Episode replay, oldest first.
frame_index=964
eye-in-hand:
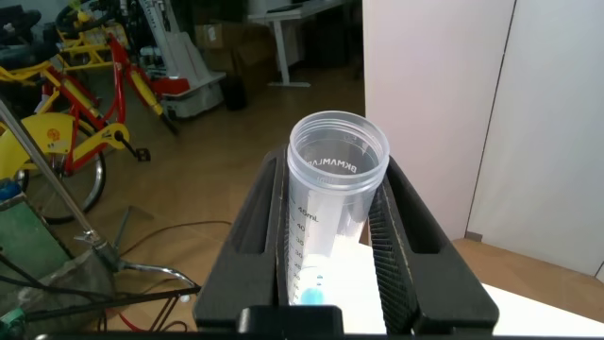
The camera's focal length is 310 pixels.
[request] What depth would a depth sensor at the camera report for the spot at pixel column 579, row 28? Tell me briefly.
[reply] 29.4 inches from the camera.
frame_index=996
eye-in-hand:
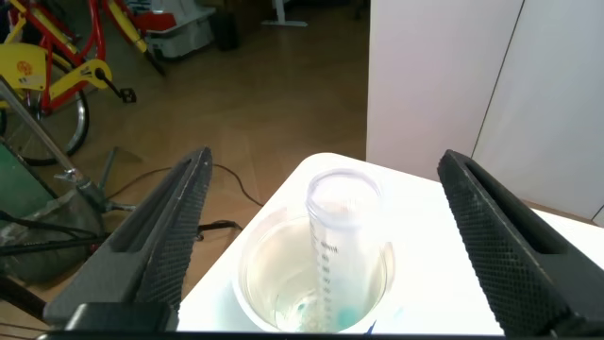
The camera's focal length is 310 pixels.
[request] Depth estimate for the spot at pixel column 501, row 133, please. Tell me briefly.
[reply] 40.3 inches.
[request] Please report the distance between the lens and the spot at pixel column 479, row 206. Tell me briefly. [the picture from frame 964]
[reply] Roughly 45.4 inches from the viewpoint.
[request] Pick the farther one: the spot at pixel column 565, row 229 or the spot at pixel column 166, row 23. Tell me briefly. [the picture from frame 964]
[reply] Probably the spot at pixel column 166, row 23.
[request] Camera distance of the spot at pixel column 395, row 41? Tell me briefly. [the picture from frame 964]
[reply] Maybe 31.5 inches.
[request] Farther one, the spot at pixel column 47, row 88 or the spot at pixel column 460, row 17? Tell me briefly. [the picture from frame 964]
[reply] I think the spot at pixel column 47, row 88.
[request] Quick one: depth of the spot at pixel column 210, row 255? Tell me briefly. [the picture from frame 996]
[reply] I'd say 46.9 inches.
